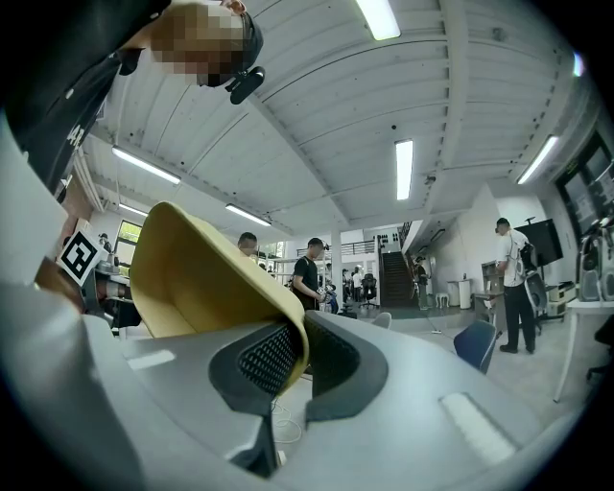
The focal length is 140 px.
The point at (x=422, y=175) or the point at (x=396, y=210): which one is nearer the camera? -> The point at (x=422, y=175).
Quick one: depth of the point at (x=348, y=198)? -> 2.9 m.
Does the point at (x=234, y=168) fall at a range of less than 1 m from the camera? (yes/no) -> No.
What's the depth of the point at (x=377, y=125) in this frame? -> 1.3 m.
